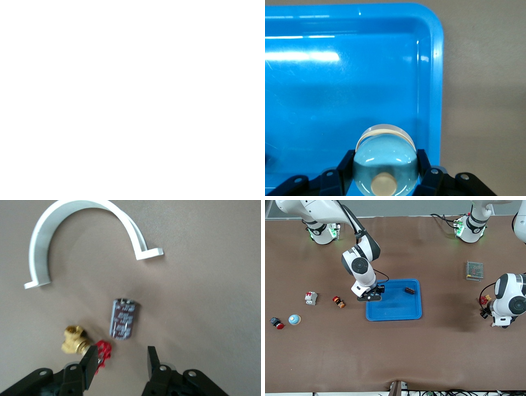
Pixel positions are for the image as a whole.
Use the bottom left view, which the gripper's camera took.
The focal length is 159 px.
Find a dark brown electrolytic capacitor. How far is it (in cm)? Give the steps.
Pixel: (123, 318)
Endpoints: (117, 339), (127, 299)
Size in pixels = √((127 - 117)² + (339 - 299)²) = 41 px
Physical size ≈ 5.2 cm
Distance from the camera = focal length · physical size / size in pixels = 159 · 5.2 / 41 = 20.2 cm
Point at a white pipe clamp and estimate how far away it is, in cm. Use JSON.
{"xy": [50, 223], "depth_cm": 20.7}
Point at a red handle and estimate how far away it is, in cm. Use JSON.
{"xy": [106, 349], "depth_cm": 21.4}
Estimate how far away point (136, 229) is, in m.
0.183
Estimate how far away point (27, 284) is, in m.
0.226
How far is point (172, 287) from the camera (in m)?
0.192
